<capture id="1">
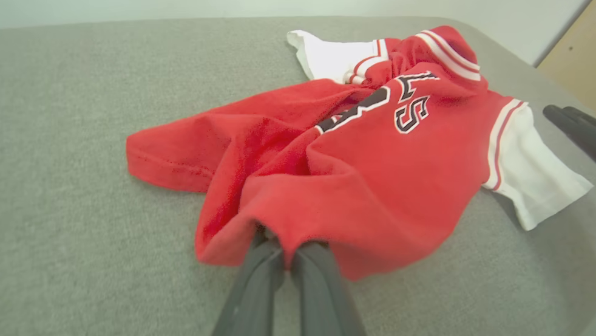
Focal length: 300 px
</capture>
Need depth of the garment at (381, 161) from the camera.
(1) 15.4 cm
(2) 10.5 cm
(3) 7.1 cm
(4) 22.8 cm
(4) 22.8 cm
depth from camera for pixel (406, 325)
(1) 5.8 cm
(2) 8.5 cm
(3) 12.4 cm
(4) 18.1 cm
(4) 18.1 cm
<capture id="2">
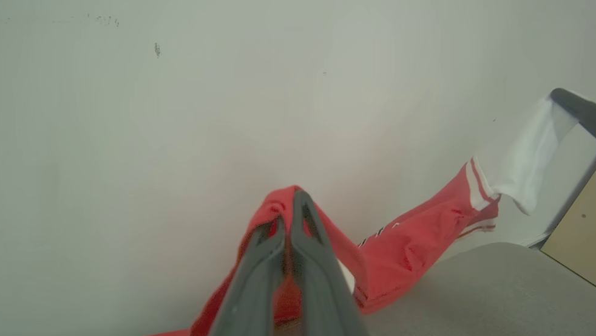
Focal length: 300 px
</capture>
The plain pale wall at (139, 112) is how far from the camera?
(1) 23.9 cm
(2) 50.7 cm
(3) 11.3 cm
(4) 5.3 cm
(1) 23.9 cm
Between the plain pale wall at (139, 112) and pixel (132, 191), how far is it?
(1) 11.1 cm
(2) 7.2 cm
(2) 7.2 cm
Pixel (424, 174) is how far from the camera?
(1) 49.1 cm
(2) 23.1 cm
(1) 49.1 cm
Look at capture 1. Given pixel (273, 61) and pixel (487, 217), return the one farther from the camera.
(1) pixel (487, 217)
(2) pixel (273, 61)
(2) pixel (273, 61)
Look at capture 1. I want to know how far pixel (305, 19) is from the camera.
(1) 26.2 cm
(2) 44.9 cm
(2) 44.9 cm
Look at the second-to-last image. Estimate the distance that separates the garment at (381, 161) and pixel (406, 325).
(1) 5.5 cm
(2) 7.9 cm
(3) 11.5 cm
(3) 11.5 cm
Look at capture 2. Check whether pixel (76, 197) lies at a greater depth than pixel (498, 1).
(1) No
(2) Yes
(1) No
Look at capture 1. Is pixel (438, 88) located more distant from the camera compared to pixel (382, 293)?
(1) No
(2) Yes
(2) Yes
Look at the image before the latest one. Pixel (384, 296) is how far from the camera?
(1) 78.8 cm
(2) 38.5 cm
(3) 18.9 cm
(3) 18.9 cm
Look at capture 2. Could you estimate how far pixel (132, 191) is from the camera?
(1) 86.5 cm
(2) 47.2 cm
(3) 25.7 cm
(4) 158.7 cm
(3) 25.7 cm
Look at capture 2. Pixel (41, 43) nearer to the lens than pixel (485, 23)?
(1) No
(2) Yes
(2) Yes
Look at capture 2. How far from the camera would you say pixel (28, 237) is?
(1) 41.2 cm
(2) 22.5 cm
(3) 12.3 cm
(2) 22.5 cm
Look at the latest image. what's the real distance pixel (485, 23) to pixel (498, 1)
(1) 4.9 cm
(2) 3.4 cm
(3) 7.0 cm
(2) 3.4 cm
